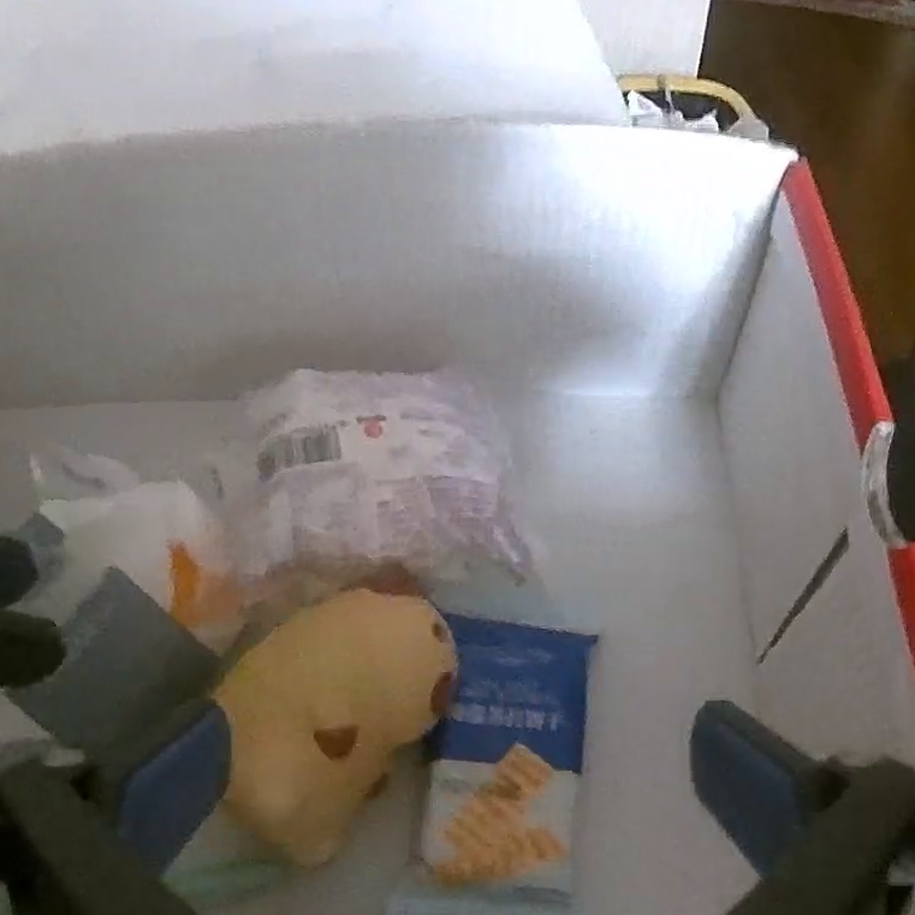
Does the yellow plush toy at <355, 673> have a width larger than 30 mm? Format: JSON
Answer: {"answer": true}
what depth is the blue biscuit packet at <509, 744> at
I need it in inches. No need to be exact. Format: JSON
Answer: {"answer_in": 9}
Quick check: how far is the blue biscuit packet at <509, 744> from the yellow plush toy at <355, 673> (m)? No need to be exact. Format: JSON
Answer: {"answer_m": 0.05}
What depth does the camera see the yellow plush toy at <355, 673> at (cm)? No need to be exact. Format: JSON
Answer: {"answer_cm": 21}
